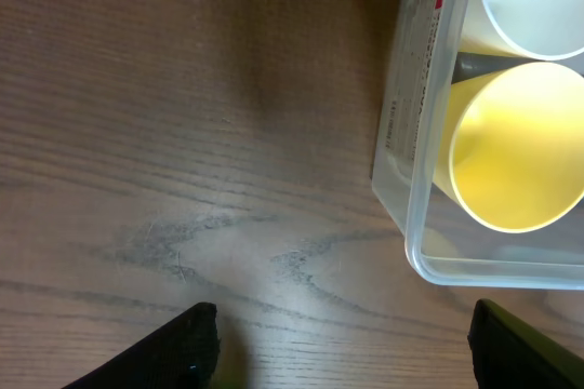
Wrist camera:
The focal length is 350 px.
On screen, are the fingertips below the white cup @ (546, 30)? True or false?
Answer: true
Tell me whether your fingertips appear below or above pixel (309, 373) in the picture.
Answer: above
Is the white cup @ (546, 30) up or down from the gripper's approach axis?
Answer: up
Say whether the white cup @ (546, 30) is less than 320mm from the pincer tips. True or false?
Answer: true
